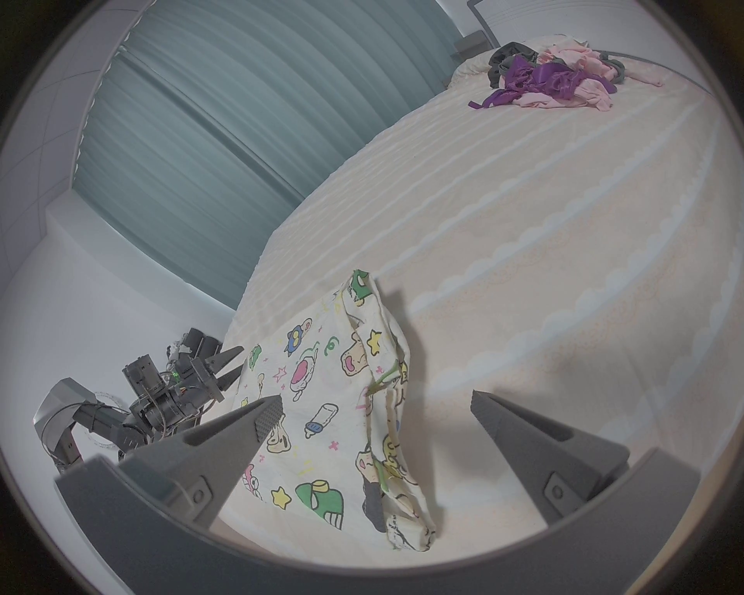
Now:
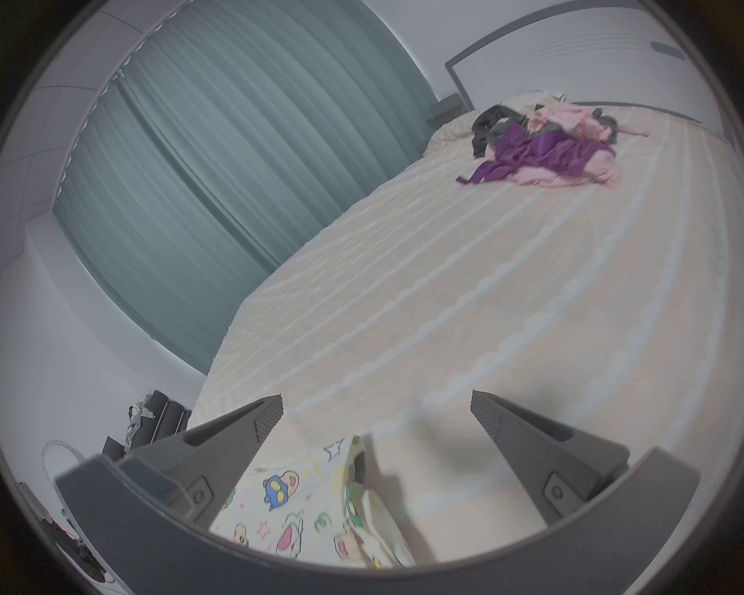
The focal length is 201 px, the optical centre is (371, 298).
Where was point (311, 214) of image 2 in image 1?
[334, 148]
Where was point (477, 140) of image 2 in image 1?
[493, 72]
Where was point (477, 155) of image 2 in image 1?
[493, 86]
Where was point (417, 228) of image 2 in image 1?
[431, 143]
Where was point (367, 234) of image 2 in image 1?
[388, 155]
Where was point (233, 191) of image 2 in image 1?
[256, 132]
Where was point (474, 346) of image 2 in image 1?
[460, 204]
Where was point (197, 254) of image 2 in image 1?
[224, 195]
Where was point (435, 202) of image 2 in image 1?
[449, 124]
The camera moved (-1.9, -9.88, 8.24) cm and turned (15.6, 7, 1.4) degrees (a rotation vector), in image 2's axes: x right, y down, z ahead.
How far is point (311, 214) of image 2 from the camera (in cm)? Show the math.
Match in image 1: (334, 148)
Lens distortion: too large to triangulate
Estimated depth ≈ 129.1 cm
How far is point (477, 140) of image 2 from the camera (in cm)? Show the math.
Match in image 1: (493, 72)
Lens distortion: too large to triangulate
Estimated depth ≈ 45.5 cm
